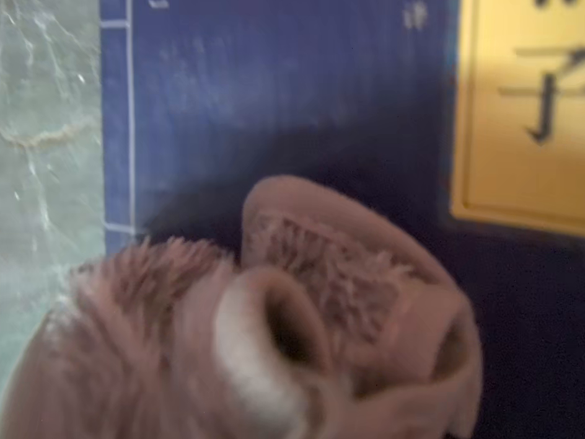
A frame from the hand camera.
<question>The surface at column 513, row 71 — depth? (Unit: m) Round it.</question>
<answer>0.08</answer>
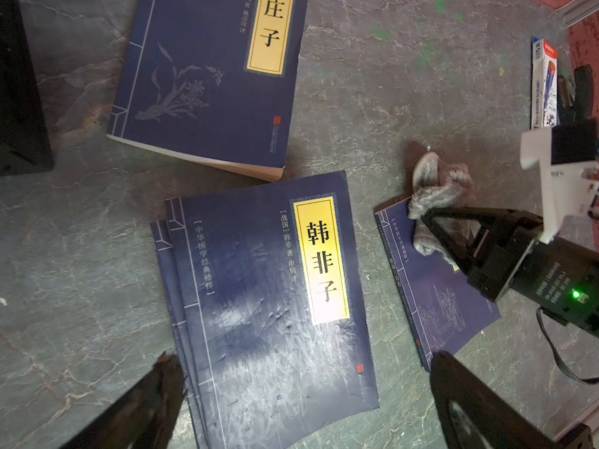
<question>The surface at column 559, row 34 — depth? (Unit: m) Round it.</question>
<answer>0.49</answer>
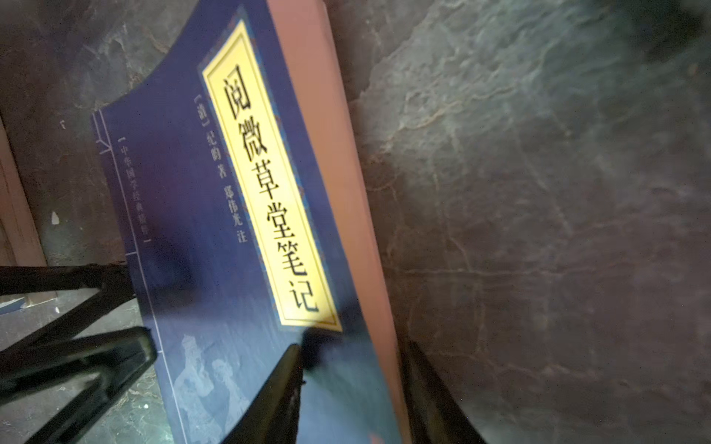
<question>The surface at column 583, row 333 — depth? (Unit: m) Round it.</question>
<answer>0.08</answer>
